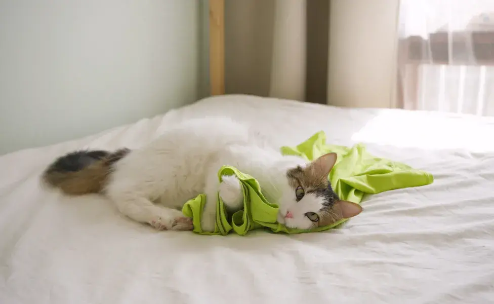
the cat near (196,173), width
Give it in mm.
My estimate is 169 mm.
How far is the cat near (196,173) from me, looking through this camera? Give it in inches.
Estimated at 37.0 in.
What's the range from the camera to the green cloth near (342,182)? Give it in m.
Close to 0.951 m.
